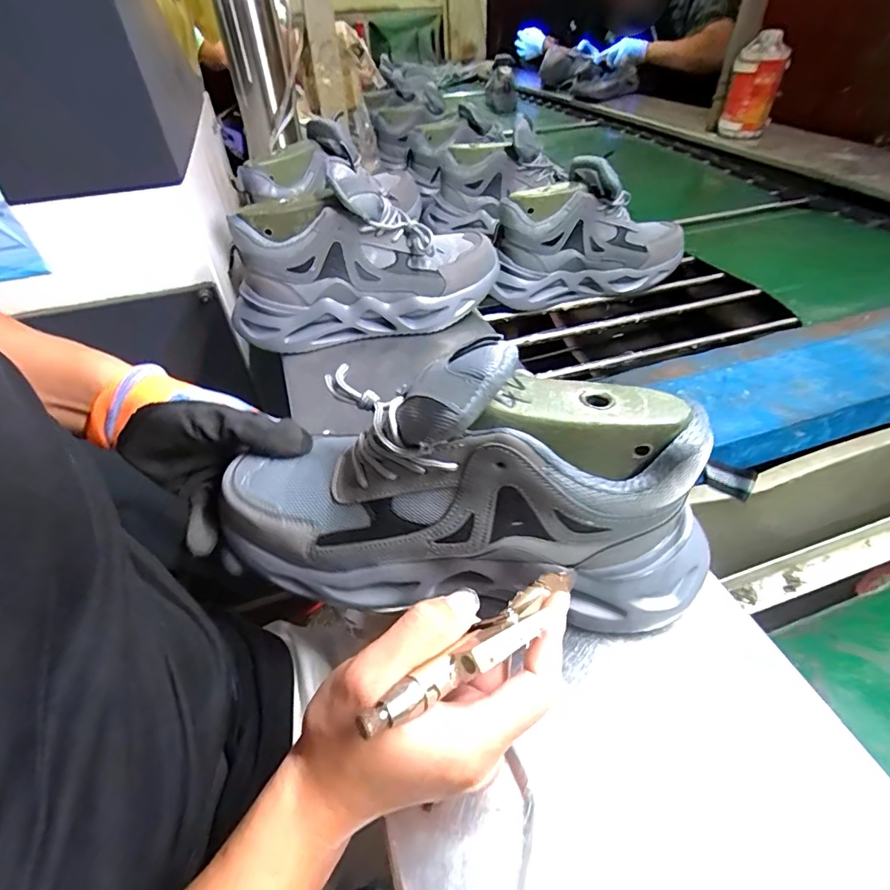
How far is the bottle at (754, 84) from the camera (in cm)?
96.6
